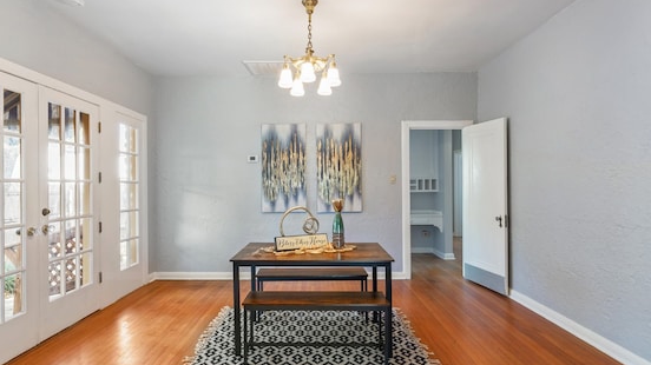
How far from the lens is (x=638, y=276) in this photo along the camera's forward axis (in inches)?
97.1

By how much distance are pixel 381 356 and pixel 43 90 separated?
3348 mm

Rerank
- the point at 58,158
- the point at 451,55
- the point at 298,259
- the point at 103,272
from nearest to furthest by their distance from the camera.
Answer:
the point at 298,259, the point at 58,158, the point at 103,272, the point at 451,55

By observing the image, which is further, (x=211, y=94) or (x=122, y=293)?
(x=211, y=94)

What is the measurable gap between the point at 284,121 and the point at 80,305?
10.0ft

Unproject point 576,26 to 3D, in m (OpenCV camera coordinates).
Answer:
(2.06, -1.28, 3.08)

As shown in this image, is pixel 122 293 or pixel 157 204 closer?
pixel 122 293

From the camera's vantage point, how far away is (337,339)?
9.29ft

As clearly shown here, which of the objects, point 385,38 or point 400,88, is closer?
point 385,38

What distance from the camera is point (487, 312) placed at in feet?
11.7

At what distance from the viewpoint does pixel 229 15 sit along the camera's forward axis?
3.18m

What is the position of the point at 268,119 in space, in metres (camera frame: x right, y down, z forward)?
(-0.77, -0.84, 4.83)

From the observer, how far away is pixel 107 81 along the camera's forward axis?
12.3 feet

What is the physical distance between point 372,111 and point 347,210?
1366 millimetres

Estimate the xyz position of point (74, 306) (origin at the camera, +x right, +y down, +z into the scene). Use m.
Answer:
(-2.29, 1.14, 3.17)

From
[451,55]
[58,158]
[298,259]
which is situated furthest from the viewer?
[451,55]

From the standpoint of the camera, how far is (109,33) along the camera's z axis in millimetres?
3491

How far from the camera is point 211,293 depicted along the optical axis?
13.6ft

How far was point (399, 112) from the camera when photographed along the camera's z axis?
4888mm

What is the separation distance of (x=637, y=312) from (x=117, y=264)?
4.60 metres

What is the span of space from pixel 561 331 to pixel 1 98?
4.69m

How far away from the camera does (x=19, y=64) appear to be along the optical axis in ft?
8.56

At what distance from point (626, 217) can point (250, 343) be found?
2760mm
